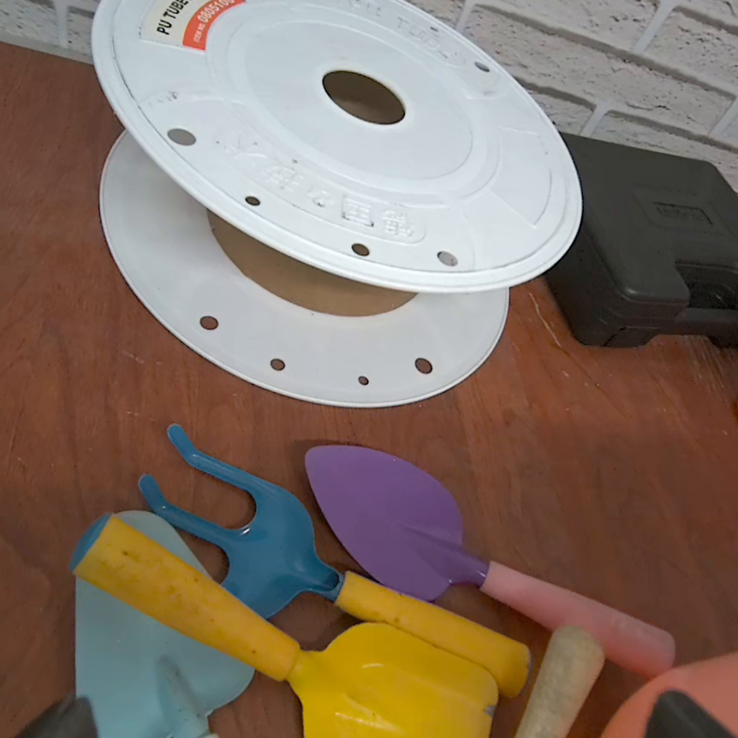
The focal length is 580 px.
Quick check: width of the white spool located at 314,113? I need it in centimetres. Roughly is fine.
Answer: 31 cm
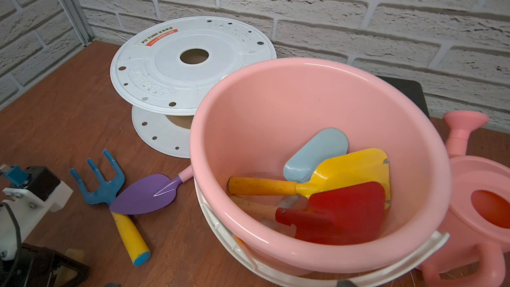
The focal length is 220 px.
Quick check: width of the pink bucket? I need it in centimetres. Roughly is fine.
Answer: 20 cm
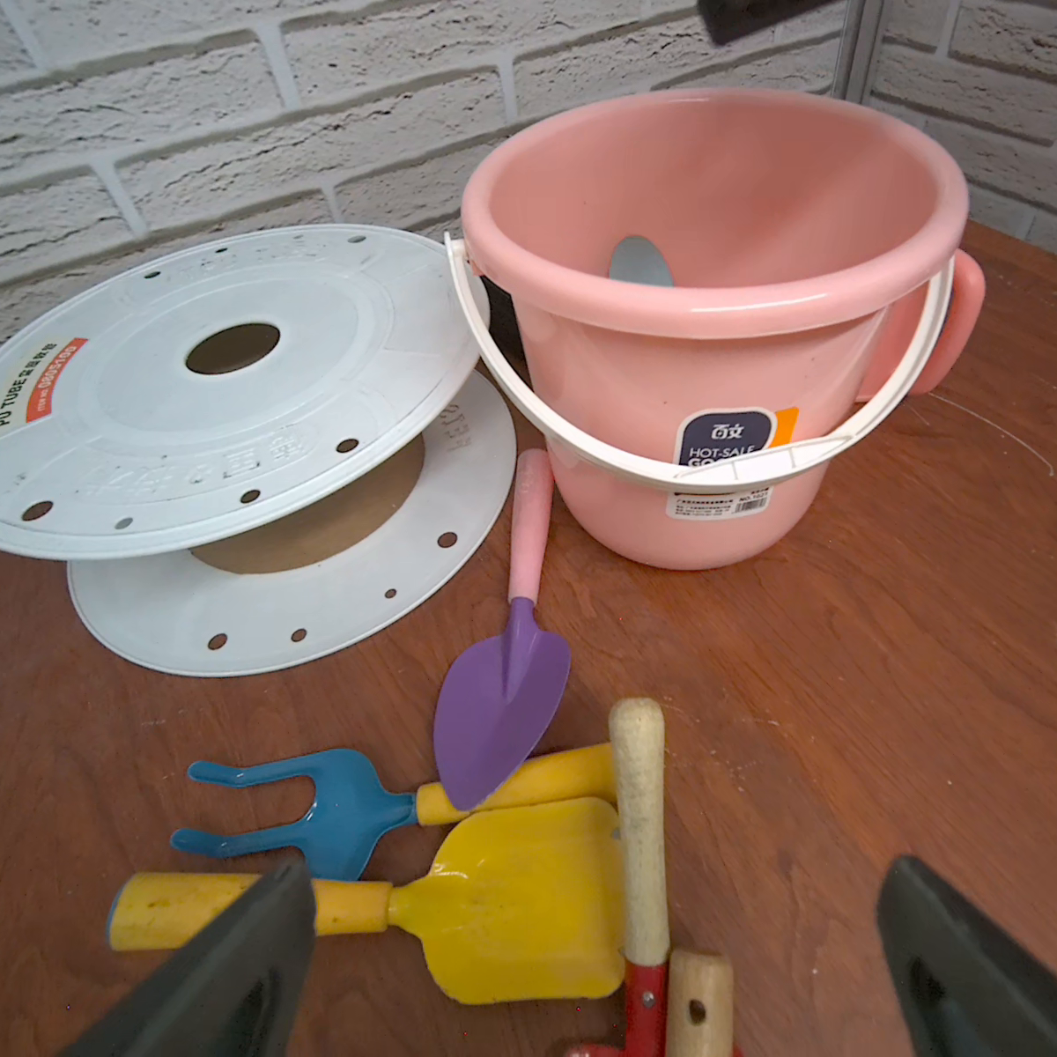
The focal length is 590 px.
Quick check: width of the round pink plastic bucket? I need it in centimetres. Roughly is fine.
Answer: 20 cm
